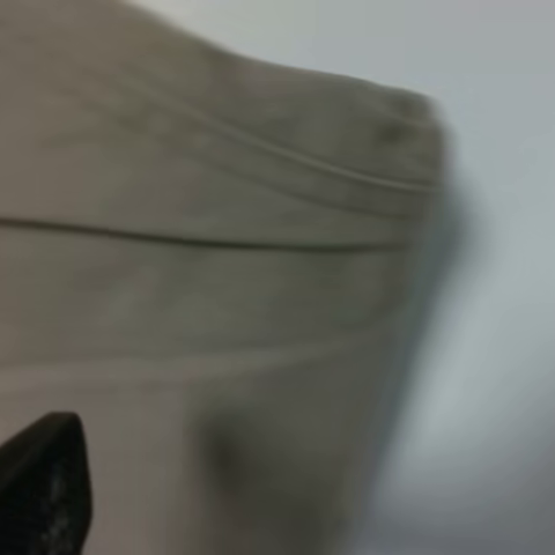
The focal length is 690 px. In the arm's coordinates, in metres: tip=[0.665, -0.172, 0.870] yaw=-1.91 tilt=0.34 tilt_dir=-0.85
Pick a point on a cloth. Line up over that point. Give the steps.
Cloth: at (168, 265)
Spot straight below the gripper: (276, 334)
Offset right in the image ~ -0.038 m
Offset up in the image ~ 0.026 m
Image right, in the arm's axes = (cos(yaw), sin(yaw)) = (cos(-1.91), sin(-1.91)) = (-0.333, -0.943)
Image up, in the arm's axes = (-sin(yaw), cos(yaw)) = (0.943, -0.333)
Move = offset right * image right + offset up * image up = -0.038 * (-0.333, -0.943) + 0.026 * (0.943, -0.333) = (0.037, 0.027) m
New position = tip + move = (0.665, -0.172) + (0.037, 0.027) = (0.702, -0.145) m
Distance to move = sqrt(0.037**2 + 0.027**2) = 0.046 m
Lined up already (within 0.02 m)? 0.046 >= 0.02, so no
